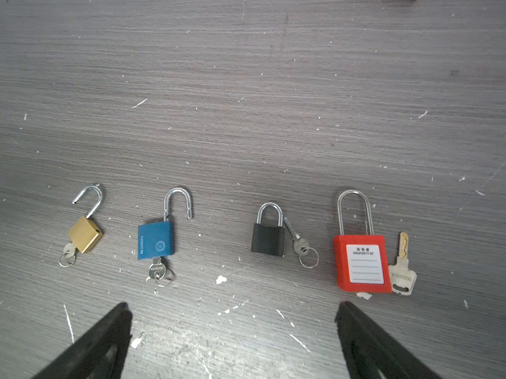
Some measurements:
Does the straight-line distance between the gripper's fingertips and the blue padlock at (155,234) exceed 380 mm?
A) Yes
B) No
B

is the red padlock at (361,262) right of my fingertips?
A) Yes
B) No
A

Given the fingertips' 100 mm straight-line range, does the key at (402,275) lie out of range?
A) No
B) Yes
B

